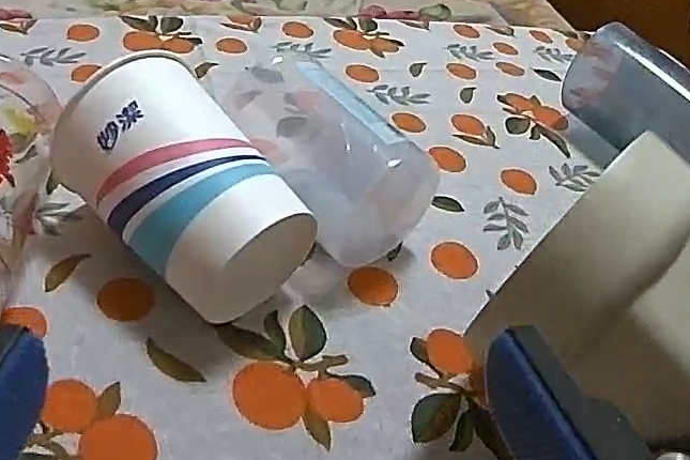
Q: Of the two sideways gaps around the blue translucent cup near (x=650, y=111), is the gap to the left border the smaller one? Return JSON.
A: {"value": "no"}
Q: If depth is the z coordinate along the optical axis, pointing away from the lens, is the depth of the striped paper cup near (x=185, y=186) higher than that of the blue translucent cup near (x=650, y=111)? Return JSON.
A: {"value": "no"}
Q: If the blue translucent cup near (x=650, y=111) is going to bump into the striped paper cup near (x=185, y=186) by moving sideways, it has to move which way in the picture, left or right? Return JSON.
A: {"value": "left"}
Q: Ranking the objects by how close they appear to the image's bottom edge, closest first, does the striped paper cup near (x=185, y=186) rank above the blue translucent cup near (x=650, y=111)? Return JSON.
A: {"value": "yes"}
